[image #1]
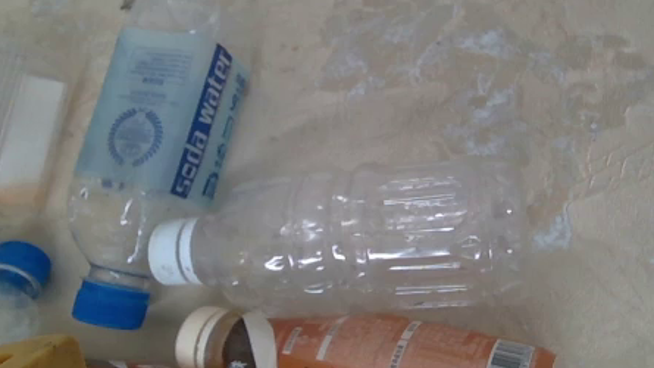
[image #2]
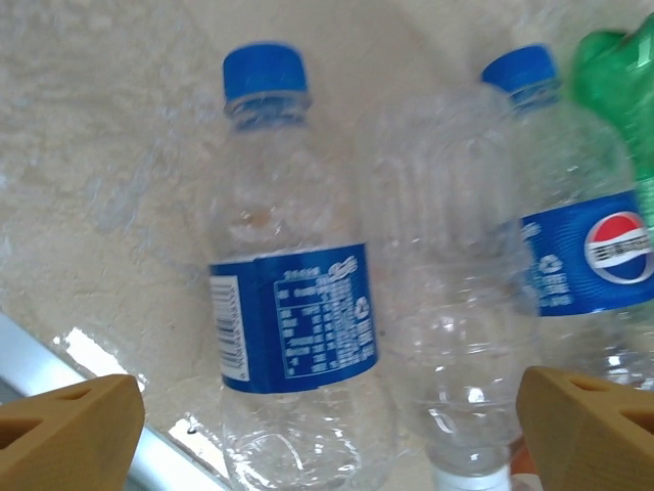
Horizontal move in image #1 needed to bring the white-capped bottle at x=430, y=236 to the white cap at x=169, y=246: left.
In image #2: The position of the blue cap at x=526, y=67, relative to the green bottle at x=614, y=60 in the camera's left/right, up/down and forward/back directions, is 2.0 in to the left, 0.4 in down and 0.7 in back.
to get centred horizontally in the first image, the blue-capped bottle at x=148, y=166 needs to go right.
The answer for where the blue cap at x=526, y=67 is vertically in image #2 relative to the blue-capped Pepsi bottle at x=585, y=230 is up.
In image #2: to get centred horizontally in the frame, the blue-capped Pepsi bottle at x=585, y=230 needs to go left.
